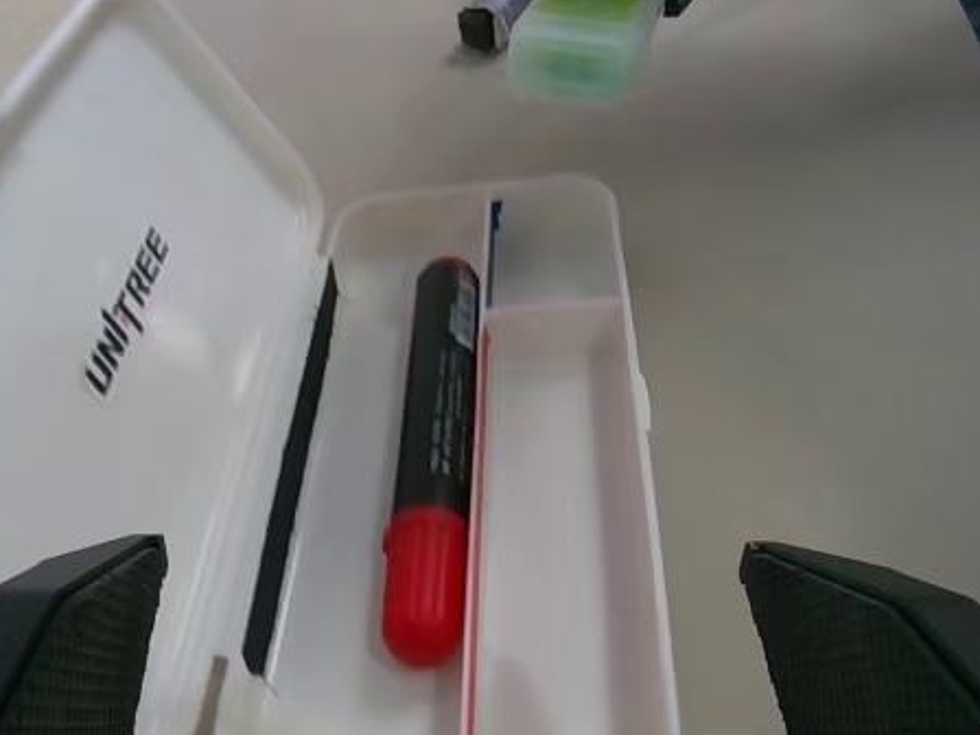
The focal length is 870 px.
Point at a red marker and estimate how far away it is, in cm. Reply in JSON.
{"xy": [427, 534], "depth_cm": 19.7}
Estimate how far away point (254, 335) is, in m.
0.23
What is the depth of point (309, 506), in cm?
22.7
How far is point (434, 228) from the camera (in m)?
0.28
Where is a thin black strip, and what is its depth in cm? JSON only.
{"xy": [309, 388], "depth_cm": 24.1}
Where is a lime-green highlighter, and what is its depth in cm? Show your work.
Position in the image: (582, 36)
Endpoints: (512, 37), (648, 37)
Size in the image = 648 − 512 = 136 px
Physical size ≈ 3.4 cm
Distance from the camera = focal length × physical size ÷ size in the image = 870 × 3.4 ÷ 136 = 21.8 cm
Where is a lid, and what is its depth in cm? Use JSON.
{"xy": [57, 366], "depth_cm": 17.3}
